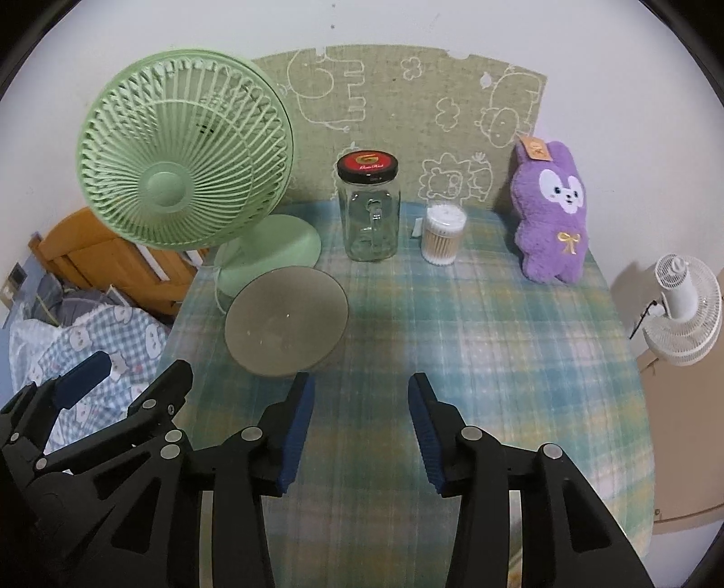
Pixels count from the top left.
The camera sees the purple plush at (552, 212) at a depth of 301 mm.
The range from the camera to the surface at (193, 303) is 363 mm.
In the comparison between the cotton-swab tub at (443, 233) and the surface at (423, 490), the closer to the camera is the surface at (423, 490).
The range from the camera to the red lid at (367, 163) is 287 mm.
Measured from the camera, the surface at (365, 189) is 291 mm away.
Looking through the camera, the surface at (256, 291) is about 286 mm away.
The estimated depth of the surface at (503, 172) from the camera is 375 mm.
Measured from the camera, the closer of the surface at (585, 212) and the surface at (434, 446) is the surface at (434, 446).
